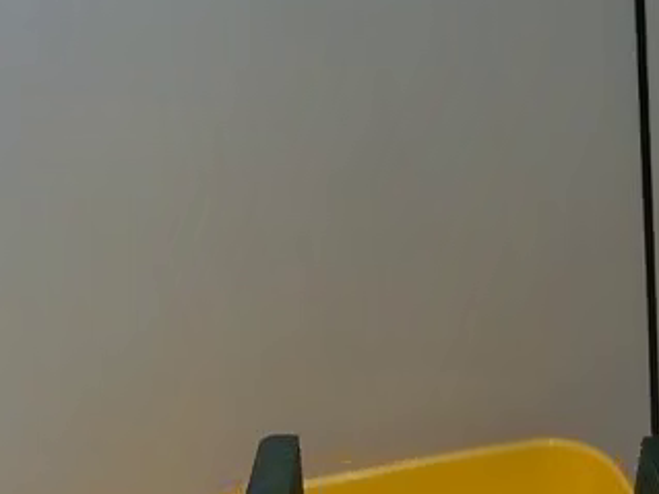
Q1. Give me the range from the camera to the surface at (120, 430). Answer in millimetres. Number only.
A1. 375

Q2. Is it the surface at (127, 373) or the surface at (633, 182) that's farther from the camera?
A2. surface at (127, 373)

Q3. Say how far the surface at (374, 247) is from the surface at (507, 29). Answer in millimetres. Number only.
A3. 99

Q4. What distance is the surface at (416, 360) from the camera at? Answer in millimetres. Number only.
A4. 352

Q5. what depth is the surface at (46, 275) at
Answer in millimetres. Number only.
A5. 346

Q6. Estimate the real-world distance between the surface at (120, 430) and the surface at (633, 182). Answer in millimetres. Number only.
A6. 248

